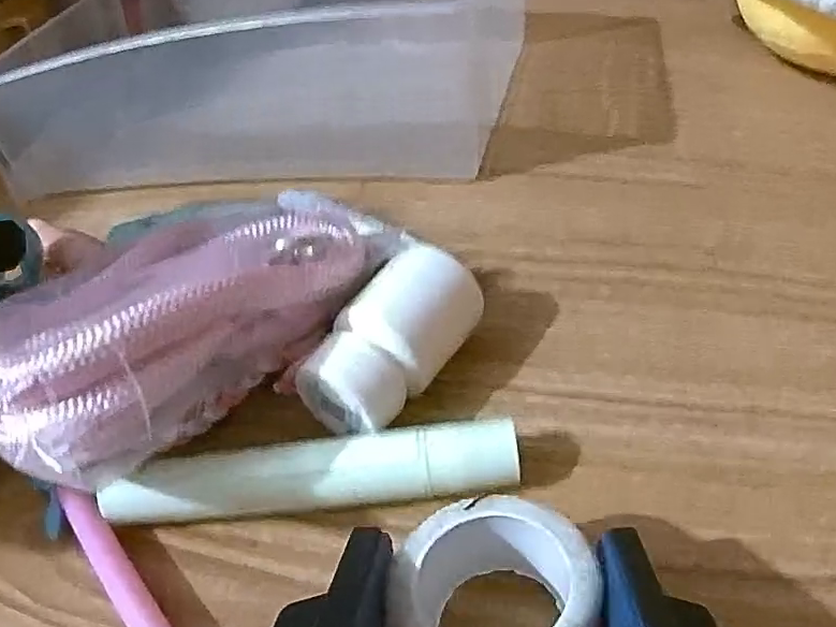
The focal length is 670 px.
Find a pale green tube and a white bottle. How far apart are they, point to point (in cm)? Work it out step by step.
Pale green tube: pixel (309, 483), depth ≈ 14.8 cm
White bottle: pixel (406, 333), depth ≈ 16.0 cm
Difference across the image ≈ 4.1 cm
Depth difference = 16.0 - 14.8 = 1.2 cm
Straight-line distance = √(difference across the image² + depth difference²) = √(4.1² + 1.2²) = 4.3 cm
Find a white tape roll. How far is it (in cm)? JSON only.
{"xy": [497, 607], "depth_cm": 13.7}
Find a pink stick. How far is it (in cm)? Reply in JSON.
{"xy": [127, 585], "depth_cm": 13.2}
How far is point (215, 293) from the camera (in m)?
0.14
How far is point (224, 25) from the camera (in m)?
0.20
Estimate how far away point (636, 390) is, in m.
0.17
